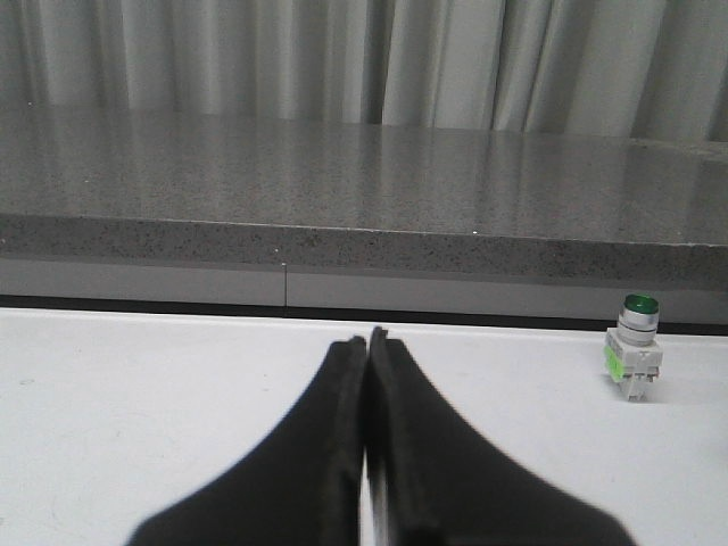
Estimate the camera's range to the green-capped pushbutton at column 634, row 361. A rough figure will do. Looks like 43 cm.
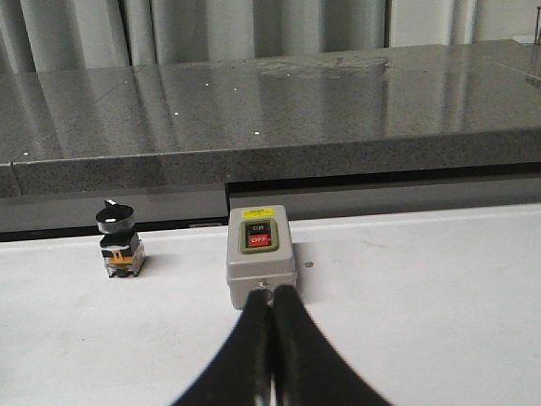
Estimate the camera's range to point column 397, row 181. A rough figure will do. Looks like 53 cm.
